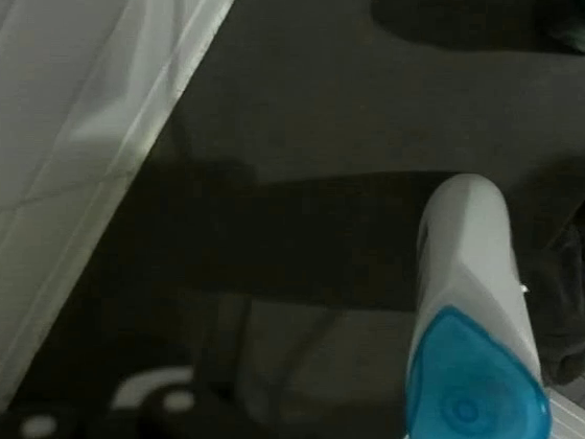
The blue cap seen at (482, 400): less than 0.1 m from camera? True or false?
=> False.
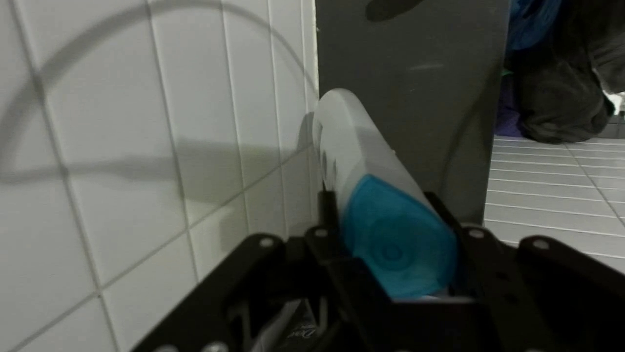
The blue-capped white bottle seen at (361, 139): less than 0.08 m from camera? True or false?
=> False.
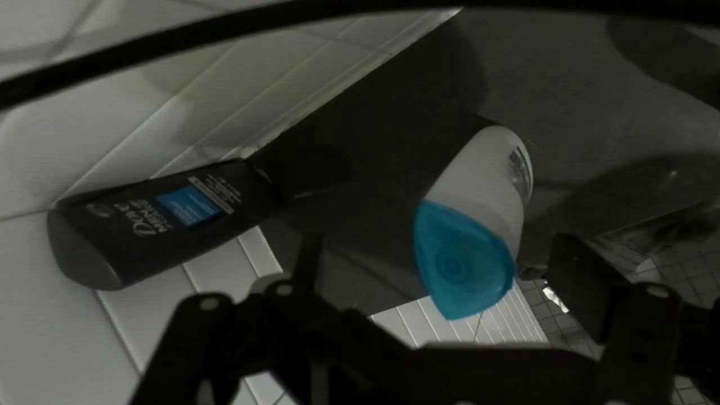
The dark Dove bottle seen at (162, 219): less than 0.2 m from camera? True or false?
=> False.
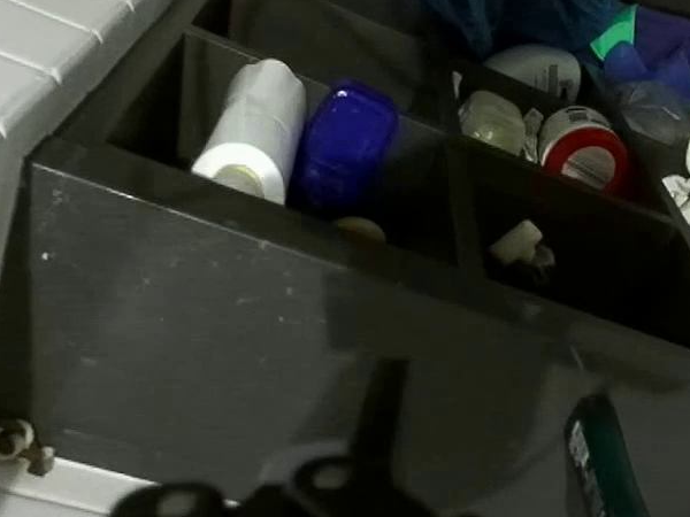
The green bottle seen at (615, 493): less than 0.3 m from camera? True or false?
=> False.
